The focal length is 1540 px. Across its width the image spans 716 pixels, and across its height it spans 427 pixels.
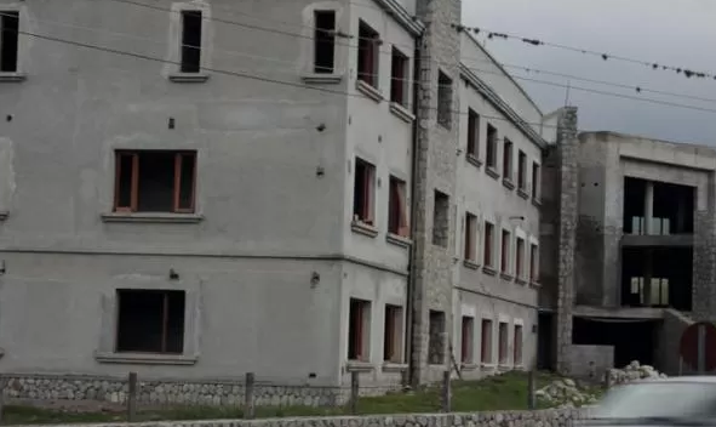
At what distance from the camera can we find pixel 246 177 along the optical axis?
34336 mm

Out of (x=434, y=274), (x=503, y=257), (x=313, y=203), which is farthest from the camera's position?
(x=503, y=257)

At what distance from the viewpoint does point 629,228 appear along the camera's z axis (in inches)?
2773

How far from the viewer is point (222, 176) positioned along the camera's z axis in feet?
113

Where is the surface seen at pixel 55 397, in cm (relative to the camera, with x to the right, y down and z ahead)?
(-675, 409, 3449)

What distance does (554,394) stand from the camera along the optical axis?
38665mm

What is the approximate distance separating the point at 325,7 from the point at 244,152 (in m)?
3.66

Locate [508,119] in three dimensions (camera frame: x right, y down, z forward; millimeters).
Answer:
(4964, -3102, 50921)

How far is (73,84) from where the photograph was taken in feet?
116

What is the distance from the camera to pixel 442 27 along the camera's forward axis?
4045cm

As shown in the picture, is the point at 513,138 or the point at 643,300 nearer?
the point at 513,138

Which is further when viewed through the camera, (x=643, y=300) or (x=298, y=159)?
(x=643, y=300)

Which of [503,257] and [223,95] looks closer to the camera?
[223,95]

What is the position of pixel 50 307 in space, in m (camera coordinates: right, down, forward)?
(-6.95, 2.12, 34.95)

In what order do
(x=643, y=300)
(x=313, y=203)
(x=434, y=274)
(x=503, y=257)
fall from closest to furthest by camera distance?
(x=313, y=203) → (x=434, y=274) → (x=503, y=257) → (x=643, y=300)

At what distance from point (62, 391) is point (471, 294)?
1532cm

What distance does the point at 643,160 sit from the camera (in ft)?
213

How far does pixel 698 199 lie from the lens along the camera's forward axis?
68.1 meters

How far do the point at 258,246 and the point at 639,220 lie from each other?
40101 mm

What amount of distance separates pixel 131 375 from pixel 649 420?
8.55 meters

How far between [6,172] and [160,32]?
484 cm

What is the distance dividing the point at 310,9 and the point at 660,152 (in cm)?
3451

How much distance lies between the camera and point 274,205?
3423 centimetres
